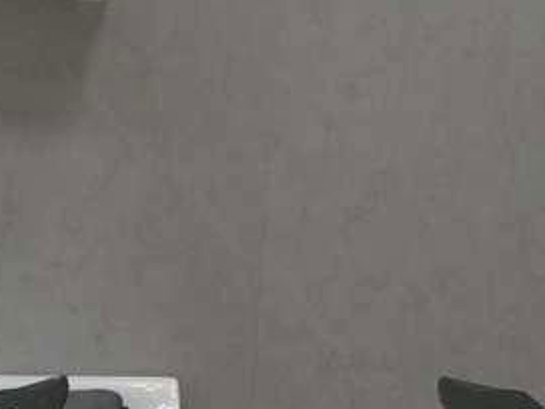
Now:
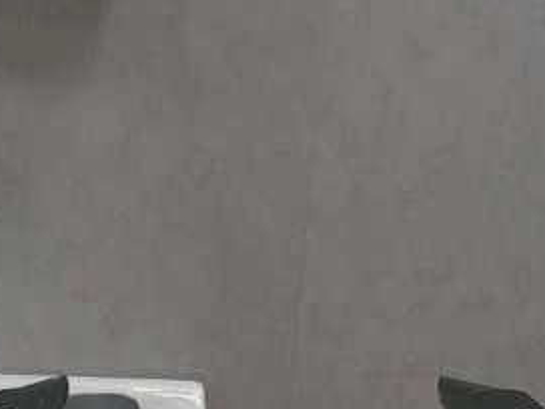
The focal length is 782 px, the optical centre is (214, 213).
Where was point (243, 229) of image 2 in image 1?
[208, 247]
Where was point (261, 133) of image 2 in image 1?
[220, 165]
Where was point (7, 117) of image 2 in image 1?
[4, 159]
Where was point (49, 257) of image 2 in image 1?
[43, 276]
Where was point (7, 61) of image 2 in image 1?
[3, 112]
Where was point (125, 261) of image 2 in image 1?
[108, 277]
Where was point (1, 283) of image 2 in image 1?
[3, 299]
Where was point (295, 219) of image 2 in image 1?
[252, 237]
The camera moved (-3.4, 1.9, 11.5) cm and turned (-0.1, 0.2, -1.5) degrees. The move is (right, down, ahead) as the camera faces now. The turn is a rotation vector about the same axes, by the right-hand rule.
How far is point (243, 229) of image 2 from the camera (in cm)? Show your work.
Match in image 1: (208, 247)
Lens distortion: small
With the camera's turn undone = (208, 247) rotated by (0.1, -0.2, 1.5) degrees = (204, 245)
Parallax in x = 204 - 243 = -39 px
Pixels from centre = 204 - 214 = -10 px
Depth = (focal length × move right - pixels from centre × move ahead) / parallax = (782 × (-3.4) - (-10) × 11.5) / (-39) = (-2658.8 - (-115)) / (-39) = -2543.8 / (-39) = 65.2 cm
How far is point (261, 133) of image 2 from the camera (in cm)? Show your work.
Match in image 1: (220, 165)
Lens distortion: small
With the camera's turn undone = (220, 165) rotated by (0.1, -0.2, 1.5) degrees = (219, 164)
Parallax in x = 219 - 261 = -42 px
Pixels from centre = 219 - 214 = 5 px
Depth = (focal length × move right - pixels from centre × move ahead) / parallax = (782 × (-3.4) - 5 × 11.5) / (-42) = (-2658.8 - 57.5) / (-42) = -2716.3 / (-42) = 64.7 cm
